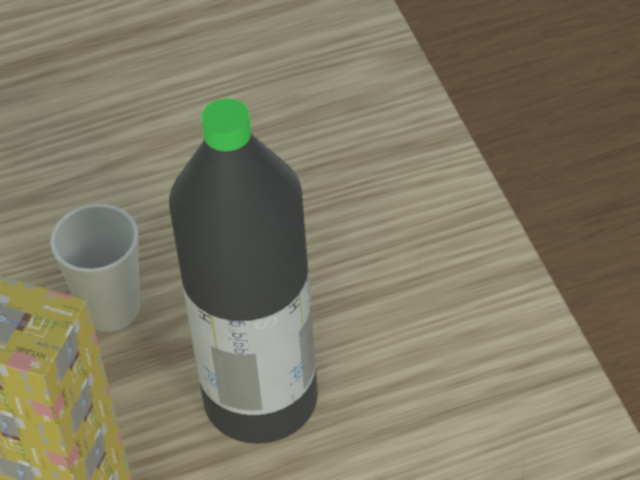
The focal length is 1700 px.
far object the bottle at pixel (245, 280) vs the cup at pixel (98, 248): cup
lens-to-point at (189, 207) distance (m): 1.09
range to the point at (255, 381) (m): 1.20
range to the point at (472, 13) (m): 2.69
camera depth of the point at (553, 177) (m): 2.47
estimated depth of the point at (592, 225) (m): 2.41
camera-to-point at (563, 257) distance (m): 2.37
